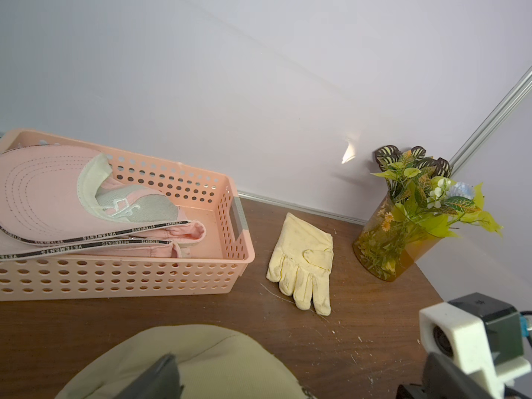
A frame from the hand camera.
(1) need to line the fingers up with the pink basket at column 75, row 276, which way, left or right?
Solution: Left
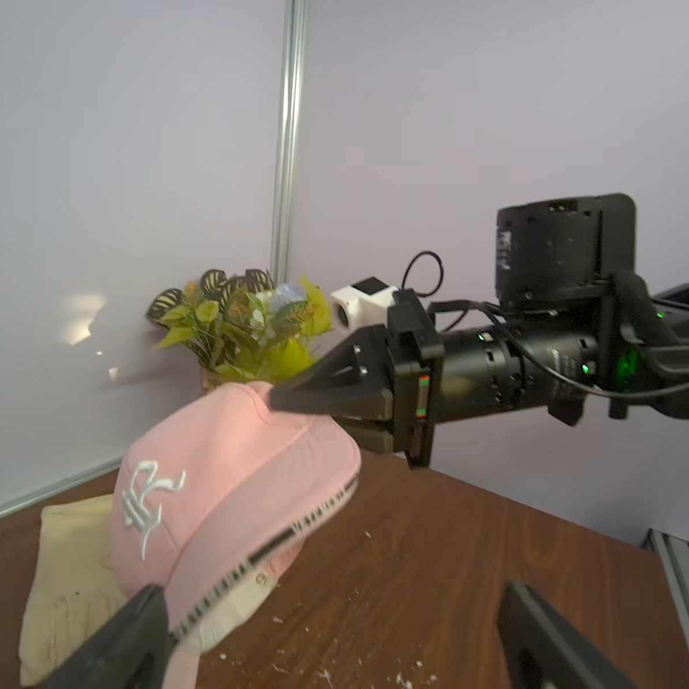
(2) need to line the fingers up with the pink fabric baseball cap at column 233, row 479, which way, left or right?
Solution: Left
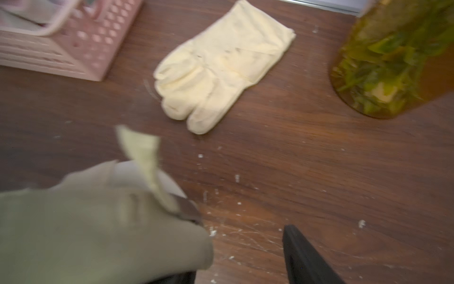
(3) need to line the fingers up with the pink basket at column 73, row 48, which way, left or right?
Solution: Left
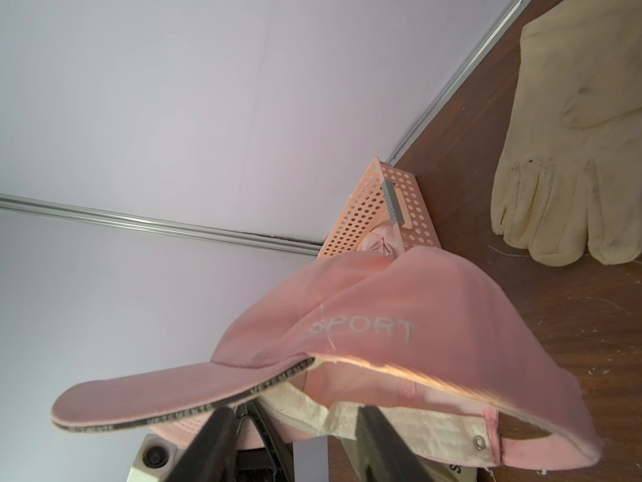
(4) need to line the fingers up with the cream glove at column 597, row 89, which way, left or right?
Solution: Right
